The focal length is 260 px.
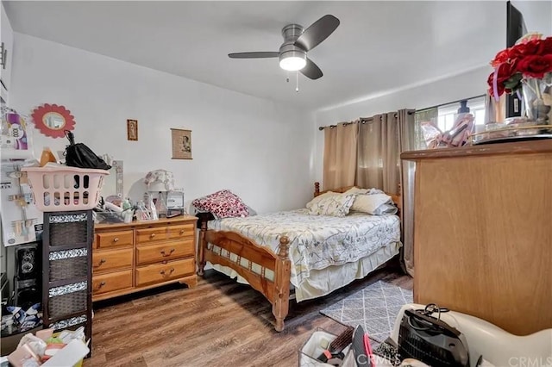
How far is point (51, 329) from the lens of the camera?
5.09ft

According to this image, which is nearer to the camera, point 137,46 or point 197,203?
point 137,46

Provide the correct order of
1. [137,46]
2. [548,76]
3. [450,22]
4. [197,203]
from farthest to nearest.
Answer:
[197,203]
[137,46]
[450,22]
[548,76]

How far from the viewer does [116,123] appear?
2.85m

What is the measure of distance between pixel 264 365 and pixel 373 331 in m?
0.97

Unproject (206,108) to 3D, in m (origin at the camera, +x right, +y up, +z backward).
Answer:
(-0.95, 1.04, -3.52)

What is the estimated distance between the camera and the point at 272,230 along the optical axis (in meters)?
2.40

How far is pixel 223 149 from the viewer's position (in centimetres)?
368

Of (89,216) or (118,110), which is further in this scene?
(118,110)

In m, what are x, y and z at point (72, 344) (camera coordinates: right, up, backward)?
(-1.08, -0.85, -1.36)

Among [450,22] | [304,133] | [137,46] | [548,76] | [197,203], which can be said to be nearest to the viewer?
[548,76]

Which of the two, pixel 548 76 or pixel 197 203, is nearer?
pixel 548 76

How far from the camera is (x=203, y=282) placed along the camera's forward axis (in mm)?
3102

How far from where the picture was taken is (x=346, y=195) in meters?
3.73

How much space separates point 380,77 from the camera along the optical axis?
327cm

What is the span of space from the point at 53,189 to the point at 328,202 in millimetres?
3084

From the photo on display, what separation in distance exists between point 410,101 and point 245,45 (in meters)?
2.48

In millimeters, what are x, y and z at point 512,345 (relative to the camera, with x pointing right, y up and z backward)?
(592, -404, -640)

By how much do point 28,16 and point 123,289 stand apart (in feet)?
8.17

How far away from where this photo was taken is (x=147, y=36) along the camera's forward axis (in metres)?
2.37

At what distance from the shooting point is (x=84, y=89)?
8.74 ft

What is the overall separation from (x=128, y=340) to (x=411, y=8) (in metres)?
3.33

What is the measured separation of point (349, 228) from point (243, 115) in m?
2.33
